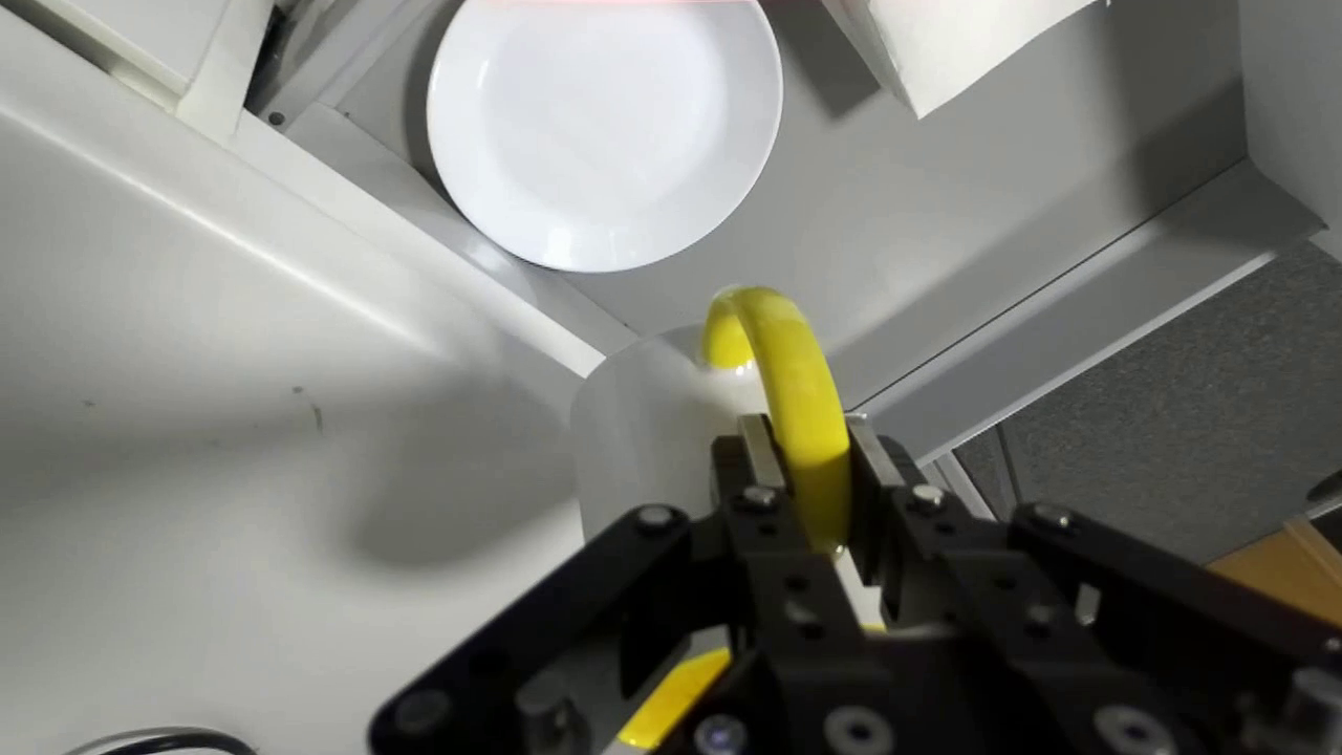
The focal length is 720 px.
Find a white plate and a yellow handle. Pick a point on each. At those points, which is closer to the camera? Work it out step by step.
White plate: pixel (608, 101), depth: about 38.5 cm
Yellow handle: pixel (757, 328), depth: about 16.5 cm
Comparison: 16.5 < 38.5
Closer: yellow handle
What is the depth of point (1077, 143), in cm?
49.3
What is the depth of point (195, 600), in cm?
29.1
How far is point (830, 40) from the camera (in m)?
0.395
